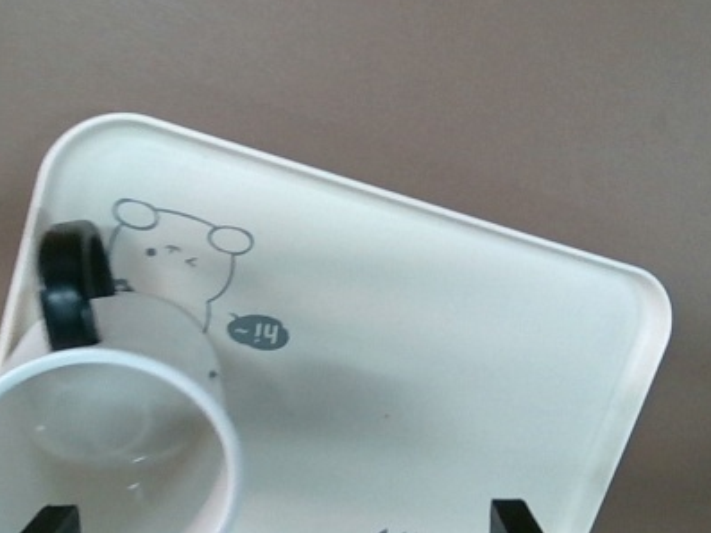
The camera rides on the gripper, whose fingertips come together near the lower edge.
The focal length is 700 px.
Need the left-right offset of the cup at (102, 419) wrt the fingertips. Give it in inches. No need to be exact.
4 in to the left.
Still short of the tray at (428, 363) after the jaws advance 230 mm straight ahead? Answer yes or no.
No.
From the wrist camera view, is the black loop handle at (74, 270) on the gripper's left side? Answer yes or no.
Yes.
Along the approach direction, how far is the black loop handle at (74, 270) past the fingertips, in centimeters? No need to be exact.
Around 6 cm.
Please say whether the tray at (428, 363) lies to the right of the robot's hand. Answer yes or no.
Yes.
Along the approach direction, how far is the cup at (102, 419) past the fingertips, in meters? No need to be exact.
Around 0.14 m.
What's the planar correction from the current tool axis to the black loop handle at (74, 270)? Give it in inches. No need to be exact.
3 in to the left / 2 in up.
